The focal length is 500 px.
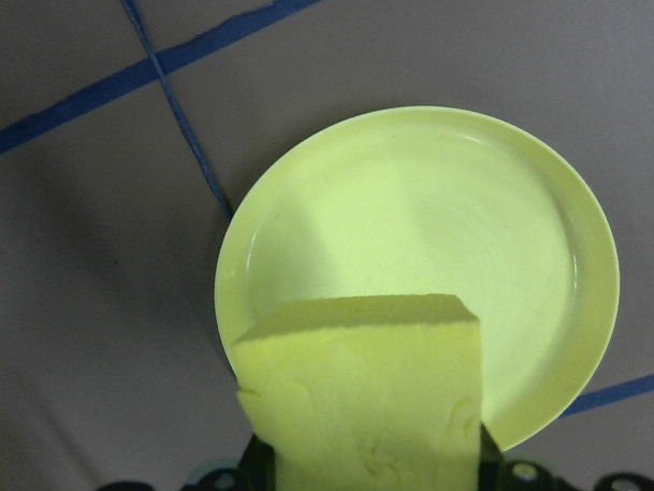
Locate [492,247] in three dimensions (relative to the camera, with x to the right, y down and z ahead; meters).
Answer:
(0.080, 0.001, 0.241)

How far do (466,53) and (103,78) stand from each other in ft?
0.543

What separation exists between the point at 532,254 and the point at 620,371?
0.088 meters

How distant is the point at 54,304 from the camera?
10.69 inches

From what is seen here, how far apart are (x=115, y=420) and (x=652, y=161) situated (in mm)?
316

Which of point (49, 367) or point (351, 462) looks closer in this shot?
point (351, 462)

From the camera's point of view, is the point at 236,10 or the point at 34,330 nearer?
the point at 236,10

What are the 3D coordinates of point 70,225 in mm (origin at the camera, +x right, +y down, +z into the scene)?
(-132, -10, 256)

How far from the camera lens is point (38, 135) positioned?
0.241m

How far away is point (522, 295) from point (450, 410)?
14.4cm

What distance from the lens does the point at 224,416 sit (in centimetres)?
28.6

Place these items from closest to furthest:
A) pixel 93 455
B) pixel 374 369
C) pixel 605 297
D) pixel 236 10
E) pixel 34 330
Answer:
pixel 374 369, pixel 236 10, pixel 605 297, pixel 34 330, pixel 93 455

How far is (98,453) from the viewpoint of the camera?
30.3 cm

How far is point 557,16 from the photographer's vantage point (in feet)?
0.690

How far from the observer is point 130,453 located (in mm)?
301

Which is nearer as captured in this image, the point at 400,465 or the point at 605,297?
the point at 400,465

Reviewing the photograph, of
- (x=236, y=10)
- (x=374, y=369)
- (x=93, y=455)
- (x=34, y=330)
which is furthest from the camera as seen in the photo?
(x=93, y=455)

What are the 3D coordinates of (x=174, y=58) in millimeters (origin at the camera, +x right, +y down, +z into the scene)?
(-69, -85, 225)

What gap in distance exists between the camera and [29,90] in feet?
0.774

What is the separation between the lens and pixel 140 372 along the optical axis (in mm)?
281

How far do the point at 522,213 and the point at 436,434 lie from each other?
14.4cm

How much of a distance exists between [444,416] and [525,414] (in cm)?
16.3

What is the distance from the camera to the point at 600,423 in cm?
27.4
